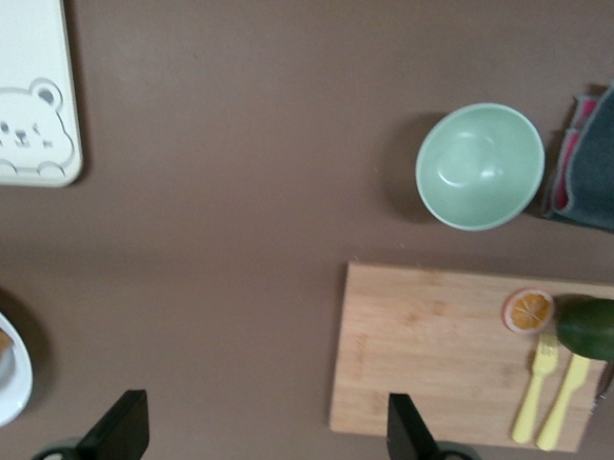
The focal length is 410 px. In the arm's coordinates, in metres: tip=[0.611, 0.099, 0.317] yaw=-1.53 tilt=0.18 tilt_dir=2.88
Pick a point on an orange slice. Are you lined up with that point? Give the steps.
Orange slice: at (529, 310)
Where the gripper would land: (301, 226)
Error right in the image ≈ 0.264 m
Error up in the image ≈ -0.096 m
Image right, in the arm's axes = (cos(yaw), sin(yaw)) = (cos(-1.53), sin(-1.53)) = (0.041, -0.999)
Image up, in the arm's axes = (-sin(yaw), cos(yaw)) = (0.999, 0.041)
Move = error right × image right + error up × image up = 0.264 × (0.041, -0.999) + (-0.096) × (0.999, 0.041) = (-0.085, -0.268) m
Goal = tip + move = (0.611, 0.099) + (-0.085, -0.268) = (0.526, -0.169) m
Distance to move = √((-0.085)² + (-0.268)²) = 0.281 m
Lined up (within 0.02 m)? 0.281 ≥ 0.02, so no
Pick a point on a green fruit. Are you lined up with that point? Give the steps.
Green fruit: at (599, 328)
Where the gripper would land: (301, 226)
Error right in the image ≈ 0.310 m
Error up in the image ≈ -0.094 m
Image right, in the arm's axes = (cos(yaw), sin(yaw)) = (cos(-1.53), sin(-1.53)) = (0.041, -0.999)
Image up, in the arm's axes = (-sin(yaw), cos(yaw)) = (0.999, 0.041)
Move = error right × image right + error up × image up = 0.310 × (0.041, -0.999) + (-0.094) × (0.999, 0.041) = (-0.081, -0.314) m
Goal = tip + move = (0.611, 0.099) + (-0.081, -0.314) = (0.530, -0.215) m
Distance to move = √((-0.081)² + (-0.314)²) = 0.324 m
Lined up (within 0.02 m)? 0.324 ≥ 0.02, so no
